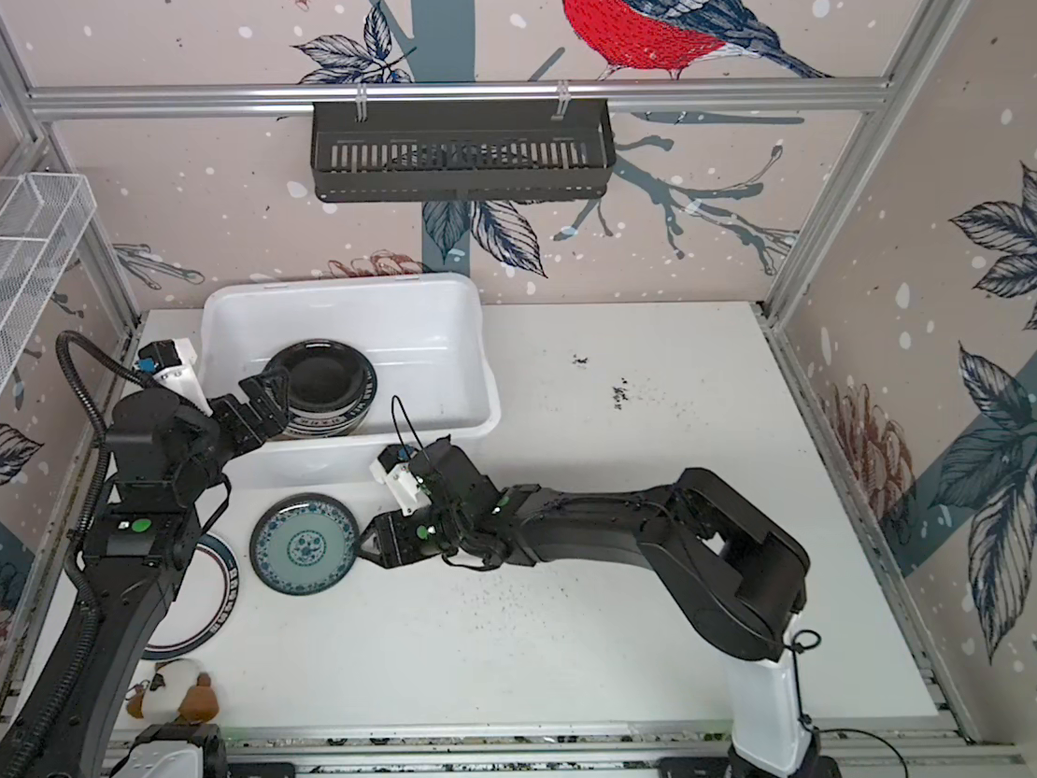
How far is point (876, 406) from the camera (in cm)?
101.0
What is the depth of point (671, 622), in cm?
86.7
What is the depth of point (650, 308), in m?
1.262
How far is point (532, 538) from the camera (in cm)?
67.8
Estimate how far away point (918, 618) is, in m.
0.930
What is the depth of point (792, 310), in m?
1.260
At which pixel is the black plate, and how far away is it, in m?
(334, 368), 1.114 m
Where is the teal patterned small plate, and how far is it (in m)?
(304, 543), 0.951 m
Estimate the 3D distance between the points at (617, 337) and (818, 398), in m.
0.349
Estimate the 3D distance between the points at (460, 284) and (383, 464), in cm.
35.5
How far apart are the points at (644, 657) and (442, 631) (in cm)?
25.2
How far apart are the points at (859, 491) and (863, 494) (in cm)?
0.8
